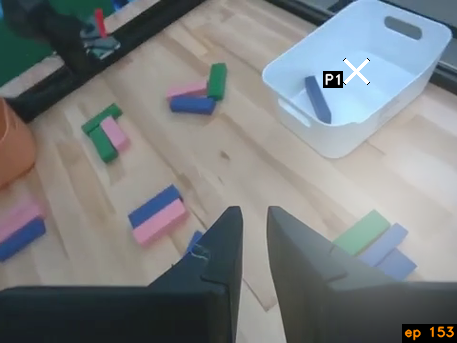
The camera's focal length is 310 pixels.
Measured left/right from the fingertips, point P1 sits 17.5 centimeters right.
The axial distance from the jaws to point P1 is 38.2 centimeters.
